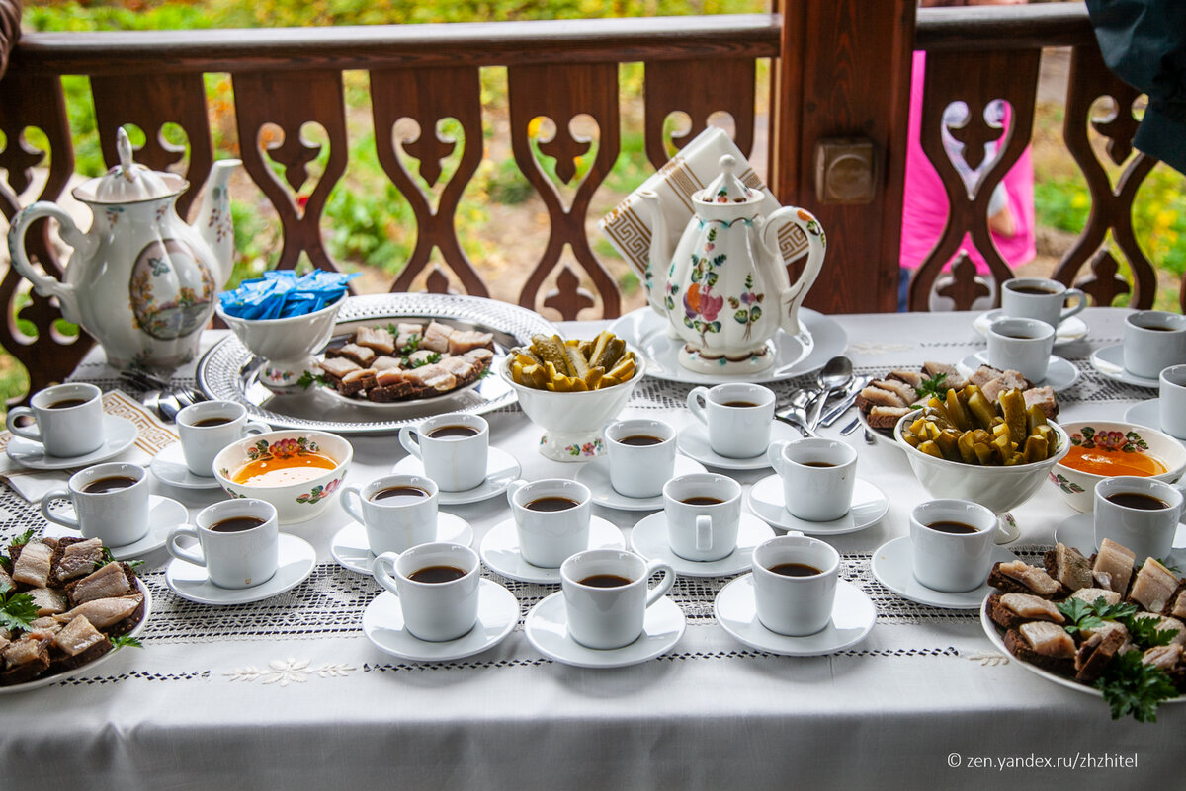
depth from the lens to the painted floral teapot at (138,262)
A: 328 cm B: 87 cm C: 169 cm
C

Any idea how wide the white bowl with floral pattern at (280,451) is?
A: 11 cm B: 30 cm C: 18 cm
A

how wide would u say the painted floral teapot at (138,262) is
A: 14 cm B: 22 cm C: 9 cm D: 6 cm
B

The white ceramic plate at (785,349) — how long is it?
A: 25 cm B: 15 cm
A

